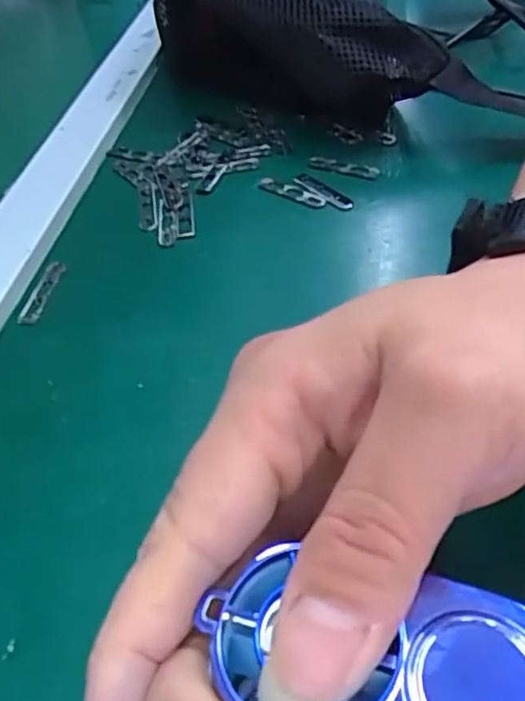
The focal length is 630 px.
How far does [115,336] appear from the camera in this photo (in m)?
0.299

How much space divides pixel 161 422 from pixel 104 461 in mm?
27

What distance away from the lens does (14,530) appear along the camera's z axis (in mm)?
236

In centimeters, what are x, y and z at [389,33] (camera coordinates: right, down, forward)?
(7.1, -17.8, 34.7)

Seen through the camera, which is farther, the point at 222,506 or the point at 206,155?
the point at 206,155

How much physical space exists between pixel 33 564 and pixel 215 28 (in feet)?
1.080

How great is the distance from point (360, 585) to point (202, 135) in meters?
0.347

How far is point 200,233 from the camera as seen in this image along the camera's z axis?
34.1 centimetres

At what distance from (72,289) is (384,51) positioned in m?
0.219

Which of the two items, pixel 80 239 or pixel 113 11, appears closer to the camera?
pixel 80 239

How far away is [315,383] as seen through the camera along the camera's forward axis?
129 millimetres

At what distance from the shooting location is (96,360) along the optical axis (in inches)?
11.41

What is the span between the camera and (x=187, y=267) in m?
0.326

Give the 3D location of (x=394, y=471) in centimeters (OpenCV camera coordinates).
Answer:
(2.3, 2.1, 11.1)

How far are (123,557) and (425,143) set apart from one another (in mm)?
287

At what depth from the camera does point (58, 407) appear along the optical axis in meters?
0.271

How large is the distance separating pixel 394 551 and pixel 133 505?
149 millimetres

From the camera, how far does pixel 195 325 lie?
298 millimetres

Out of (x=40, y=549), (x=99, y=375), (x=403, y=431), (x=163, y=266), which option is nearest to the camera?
(x=403, y=431)

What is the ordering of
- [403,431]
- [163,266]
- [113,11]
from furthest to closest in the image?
[113,11], [163,266], [403,431]

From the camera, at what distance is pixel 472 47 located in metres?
0.448

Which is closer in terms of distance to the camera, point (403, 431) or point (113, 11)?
point (403, 431)

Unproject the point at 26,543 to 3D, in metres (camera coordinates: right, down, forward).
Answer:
(-0.084, 0.069, 0.232)
